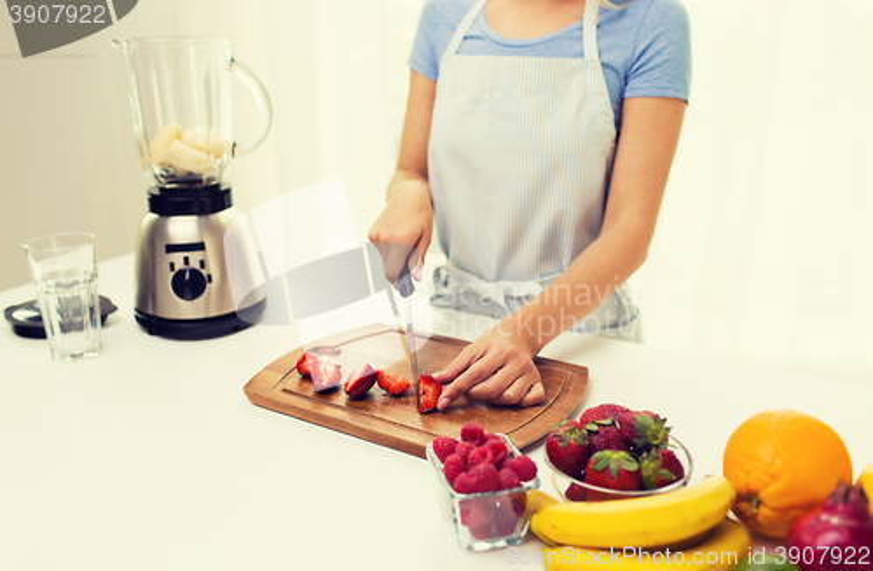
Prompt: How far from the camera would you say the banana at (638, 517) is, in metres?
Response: 0.720 m.

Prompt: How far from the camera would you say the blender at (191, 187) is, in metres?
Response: 1.205 m.

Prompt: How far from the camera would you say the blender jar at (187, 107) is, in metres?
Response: 1.281 m.

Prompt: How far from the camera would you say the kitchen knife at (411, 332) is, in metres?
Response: 1.183 m.

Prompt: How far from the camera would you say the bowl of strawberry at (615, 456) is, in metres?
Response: 0.760 m.

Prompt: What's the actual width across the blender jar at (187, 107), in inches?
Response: 7.2 in.

